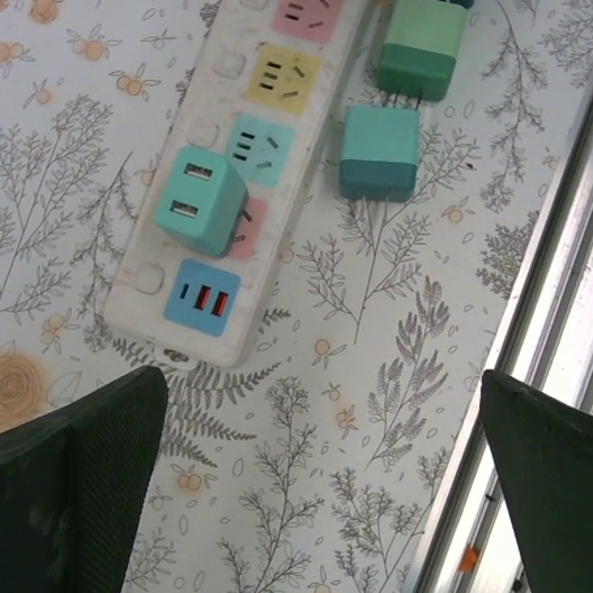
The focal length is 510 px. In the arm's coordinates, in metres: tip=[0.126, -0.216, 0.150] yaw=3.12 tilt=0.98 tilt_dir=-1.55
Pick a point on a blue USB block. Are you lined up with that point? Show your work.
Blue USB block: pixel (207, 195)
Where the gripper would land, going straight down: (340, 374)
Error right in the image ≈ -0.056 m
Error up in the image ≈ 0.079 m
Image right, in the arm's axes = (cos(yaw), sin(yaw)) = (cos(3.12), sin(3.12)) = (-1.000, 0.022)
Image up, in the arm's axes = (-sin(yaw), cos(yaw)) = (-0.022, -1.000)
Move = error right * image right + error up * image up = -0.056 * (-1.000, 0.022) + 0.079 * (-0.022, -1.000) = (0.054, -0.080) m
New position = tip + move = (0.126, -0.216) + (0.054, -0.080) = (0.180, -0.296) m
Length of the move = sqrt(0.054^2 + (-0.080)^2) = 0.097 m
Lined up (within 0.02 m)? 0.097 >= 0.02, so no
